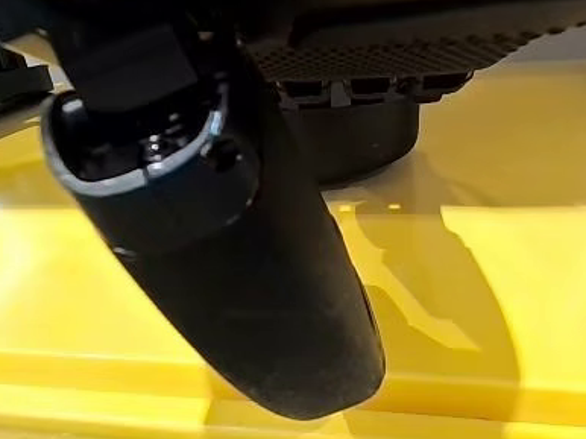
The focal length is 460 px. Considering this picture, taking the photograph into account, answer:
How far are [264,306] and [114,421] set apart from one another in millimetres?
85

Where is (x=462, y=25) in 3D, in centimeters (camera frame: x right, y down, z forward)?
(2.1, -2.5, 5.5)

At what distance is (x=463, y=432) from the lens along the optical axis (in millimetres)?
116

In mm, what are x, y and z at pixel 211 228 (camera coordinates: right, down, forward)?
(-10, 1, 58)

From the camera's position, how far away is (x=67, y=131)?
0.057 meters

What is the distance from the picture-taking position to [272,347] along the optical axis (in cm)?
7.2

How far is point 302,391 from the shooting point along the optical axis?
78 millimetres

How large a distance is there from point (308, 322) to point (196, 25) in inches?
1.77

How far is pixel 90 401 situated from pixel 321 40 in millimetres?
122

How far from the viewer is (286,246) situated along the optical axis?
6.4cm

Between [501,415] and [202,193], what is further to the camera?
[501,415]

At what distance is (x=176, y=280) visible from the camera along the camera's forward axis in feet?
0.203

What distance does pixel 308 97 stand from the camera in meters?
0.107

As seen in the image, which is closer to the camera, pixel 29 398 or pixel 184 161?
pixel 184 161

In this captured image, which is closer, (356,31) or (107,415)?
(356,31)

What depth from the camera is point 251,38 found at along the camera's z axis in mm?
58

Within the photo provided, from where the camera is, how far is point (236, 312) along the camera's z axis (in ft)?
0.218

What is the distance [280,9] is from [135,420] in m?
0.114

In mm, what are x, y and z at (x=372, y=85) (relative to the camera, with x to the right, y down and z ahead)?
(16, -27, 89)

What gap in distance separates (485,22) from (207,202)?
41mm
